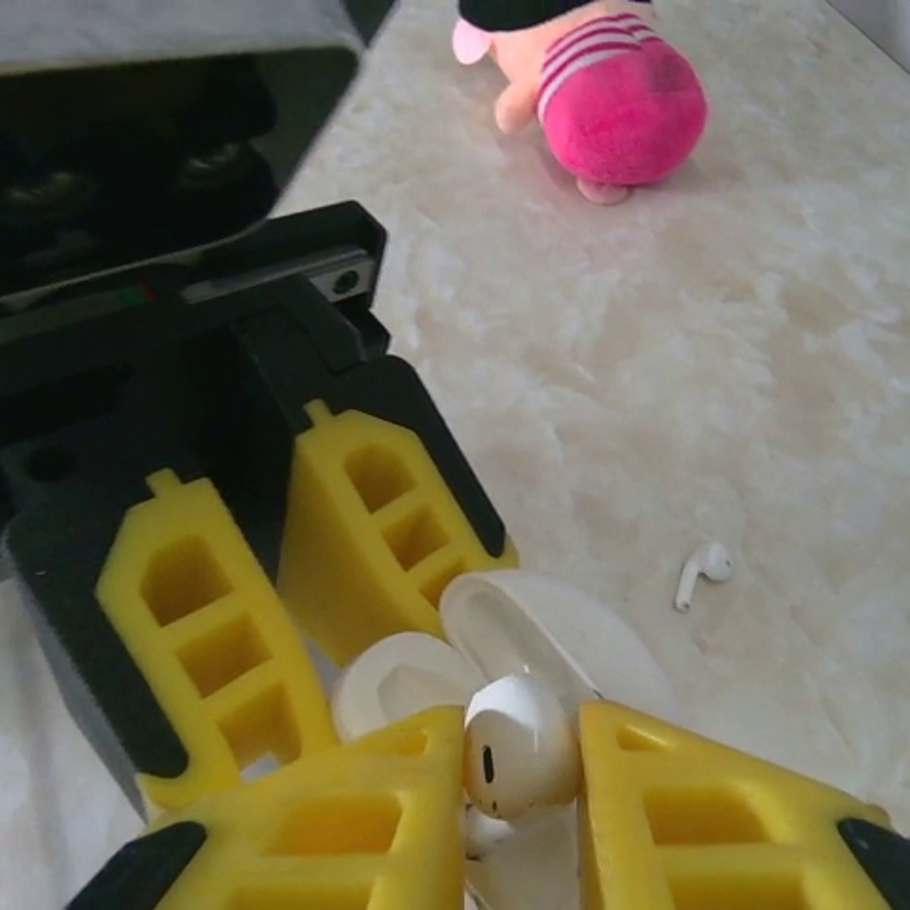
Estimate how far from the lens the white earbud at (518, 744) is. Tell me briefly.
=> Looks like 8.1 centimetres.
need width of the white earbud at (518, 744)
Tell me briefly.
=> roughly 1.3 centimetres
